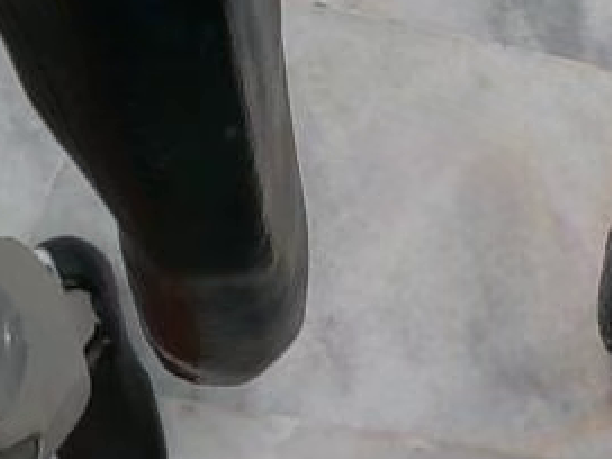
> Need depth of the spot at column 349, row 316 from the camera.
Approximately 63.8 cm.
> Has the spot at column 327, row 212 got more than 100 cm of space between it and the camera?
no
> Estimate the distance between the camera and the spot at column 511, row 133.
That's 68.4 cm.
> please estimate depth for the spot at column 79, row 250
60.0 cm, roughly.
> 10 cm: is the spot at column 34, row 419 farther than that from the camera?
yes
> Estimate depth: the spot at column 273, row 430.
61.4 cm, roughly.
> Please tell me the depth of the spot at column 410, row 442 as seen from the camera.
I'd estimate 62.0 cm.
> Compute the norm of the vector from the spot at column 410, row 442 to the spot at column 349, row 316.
I get 10.0 cm.
